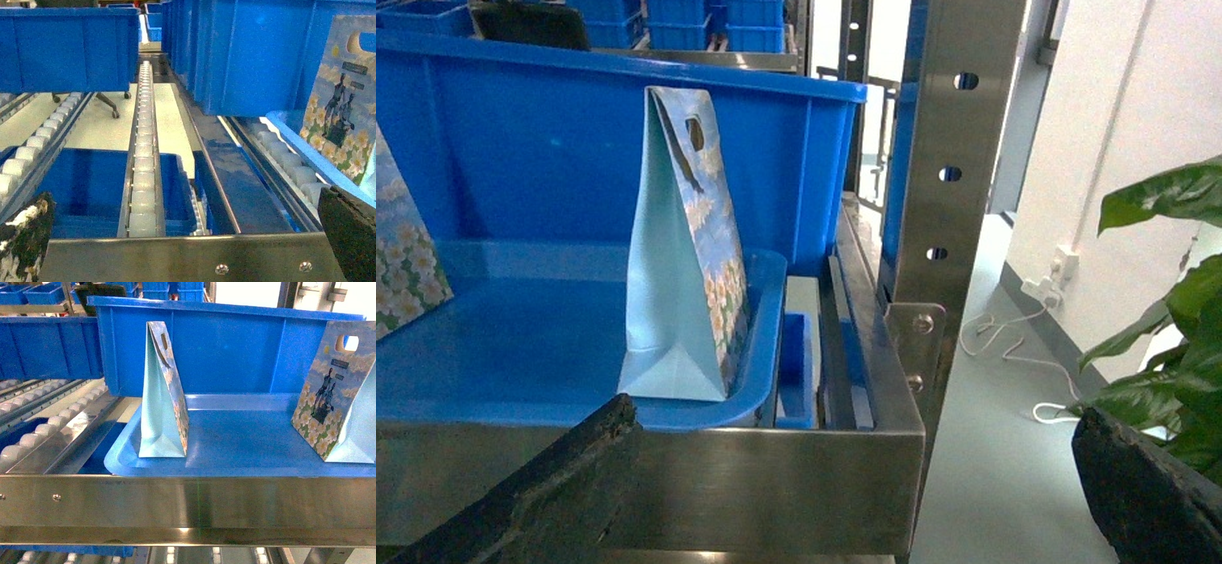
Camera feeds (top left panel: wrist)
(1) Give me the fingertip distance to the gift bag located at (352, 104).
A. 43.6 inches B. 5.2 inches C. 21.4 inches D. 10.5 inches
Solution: D. 10.5 inches
